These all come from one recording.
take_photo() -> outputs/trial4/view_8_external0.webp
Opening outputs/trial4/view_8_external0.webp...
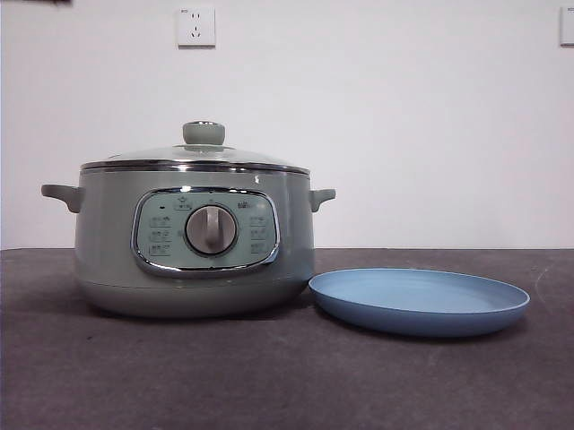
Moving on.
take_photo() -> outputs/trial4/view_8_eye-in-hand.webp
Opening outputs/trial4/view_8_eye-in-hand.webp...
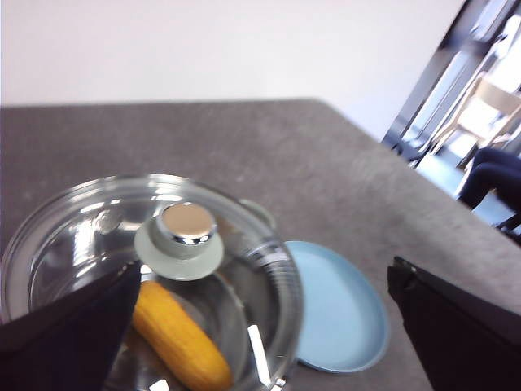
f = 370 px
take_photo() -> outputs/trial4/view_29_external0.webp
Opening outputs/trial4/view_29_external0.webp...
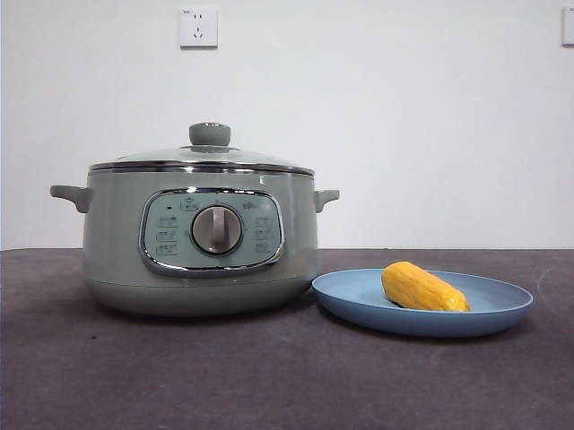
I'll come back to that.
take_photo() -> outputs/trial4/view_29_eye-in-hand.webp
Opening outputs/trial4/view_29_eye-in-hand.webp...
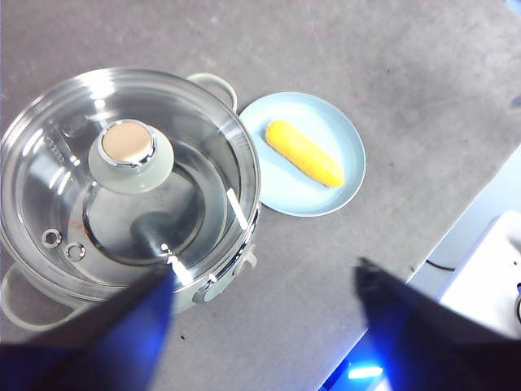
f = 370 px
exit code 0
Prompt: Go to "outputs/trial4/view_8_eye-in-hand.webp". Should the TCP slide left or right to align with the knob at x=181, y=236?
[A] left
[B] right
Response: A

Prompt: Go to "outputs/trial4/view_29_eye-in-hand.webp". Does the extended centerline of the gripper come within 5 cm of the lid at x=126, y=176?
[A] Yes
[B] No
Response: B

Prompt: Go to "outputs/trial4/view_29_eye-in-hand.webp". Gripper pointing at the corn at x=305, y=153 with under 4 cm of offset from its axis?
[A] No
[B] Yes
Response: A

